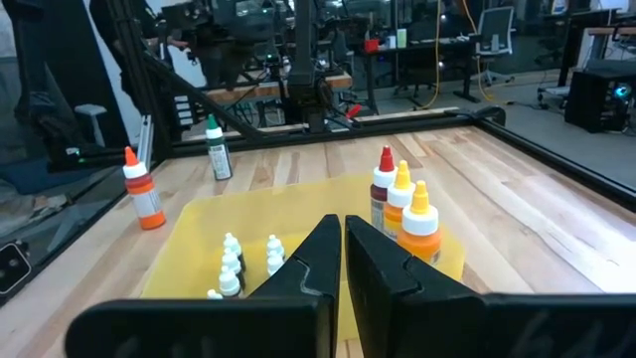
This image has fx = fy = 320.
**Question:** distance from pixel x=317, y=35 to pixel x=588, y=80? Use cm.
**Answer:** about 351.4 cm

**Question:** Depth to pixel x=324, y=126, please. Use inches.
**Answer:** about 30.0 in

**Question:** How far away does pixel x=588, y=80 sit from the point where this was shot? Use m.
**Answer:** about 3.015 m

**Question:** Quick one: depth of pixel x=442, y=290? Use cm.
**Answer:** about 6.0 cm

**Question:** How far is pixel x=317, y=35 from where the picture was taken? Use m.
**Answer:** about 0.689 m

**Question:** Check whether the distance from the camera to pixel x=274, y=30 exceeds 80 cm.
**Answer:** no

